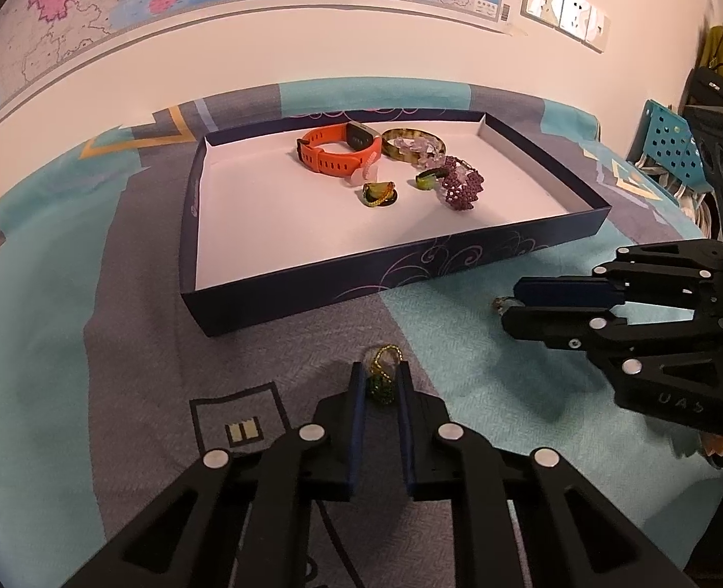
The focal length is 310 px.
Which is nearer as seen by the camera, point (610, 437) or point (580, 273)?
point (610, 437)

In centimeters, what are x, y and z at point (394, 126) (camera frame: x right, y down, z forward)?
(3.0, -16.4, 27.6)

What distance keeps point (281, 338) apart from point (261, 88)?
284 mm

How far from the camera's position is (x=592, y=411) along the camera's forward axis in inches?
4.65

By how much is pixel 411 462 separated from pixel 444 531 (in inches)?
2.01

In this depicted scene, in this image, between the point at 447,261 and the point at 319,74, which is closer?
the point at 447,261

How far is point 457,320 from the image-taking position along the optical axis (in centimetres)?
15.2

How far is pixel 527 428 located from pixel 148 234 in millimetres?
252

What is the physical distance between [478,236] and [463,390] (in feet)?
0.253

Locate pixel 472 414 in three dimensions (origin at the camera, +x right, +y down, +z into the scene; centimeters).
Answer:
(4.7, 5.2, 12.1)

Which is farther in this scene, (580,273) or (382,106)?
(382,106)

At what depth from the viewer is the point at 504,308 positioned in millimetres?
154

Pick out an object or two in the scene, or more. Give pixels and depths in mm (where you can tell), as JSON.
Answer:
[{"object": "purple beaded bracelet", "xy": [463, 186]}, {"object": "cloth-covered table", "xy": [120, 320], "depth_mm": 136}, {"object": "bangle", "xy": [413, 143]}, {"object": "dark blue tray", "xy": [375, 281], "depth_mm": 151}, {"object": "orange watch band", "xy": [335, 153]}, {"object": "gold chain", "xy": [382, 379]}]

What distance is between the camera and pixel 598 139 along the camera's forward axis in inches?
18.23

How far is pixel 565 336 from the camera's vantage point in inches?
4.37

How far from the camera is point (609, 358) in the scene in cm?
8.9

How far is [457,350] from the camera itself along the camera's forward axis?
0.141 meters

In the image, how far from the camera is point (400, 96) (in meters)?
0.324
